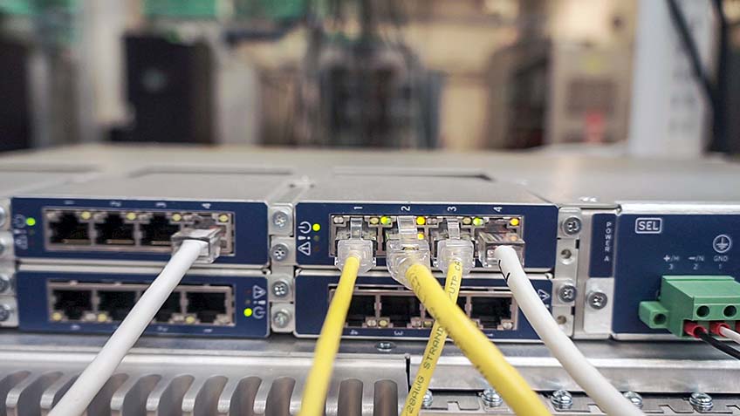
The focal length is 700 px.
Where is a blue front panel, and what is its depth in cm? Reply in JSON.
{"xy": [322, 213], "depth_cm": 20.4}
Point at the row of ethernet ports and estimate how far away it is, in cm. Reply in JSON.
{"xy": [127, 229], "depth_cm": 21.4}
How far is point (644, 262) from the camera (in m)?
0.208
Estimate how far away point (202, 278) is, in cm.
21.0
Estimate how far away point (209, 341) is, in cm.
21.3
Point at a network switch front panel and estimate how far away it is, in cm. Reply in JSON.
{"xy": [146, 216], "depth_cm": 20.8}
